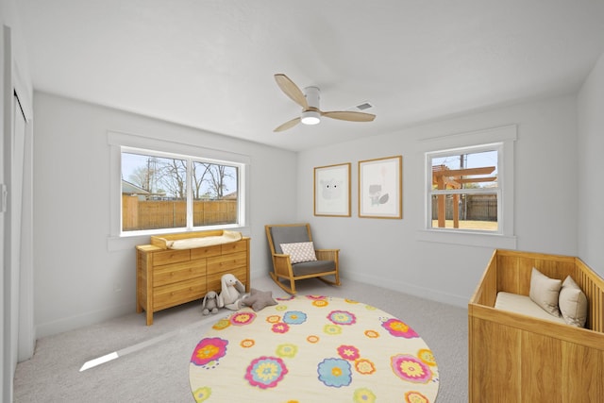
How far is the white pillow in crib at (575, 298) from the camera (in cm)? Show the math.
Endpoints: (570, 275), (570, 324)
Physical size ~ 36.2 cm
Size in the image = 324 - 275 = 49 px
Focal length ~ 250 px
Distance = focal length * physical size / size in the image = 250 * 36.2 / 49 = 184.7 cm
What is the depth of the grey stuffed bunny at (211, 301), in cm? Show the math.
Endpoints: (210, 291), (209, 314)
Physical size ~ 27.9 cm
Size in the image = sqrt((210 - 209)**2 + (314 - 291)**2) = 23 px
Distance = focal length * physical size / size in the image = 250 * 27.9 / 23 = 303.3 cm
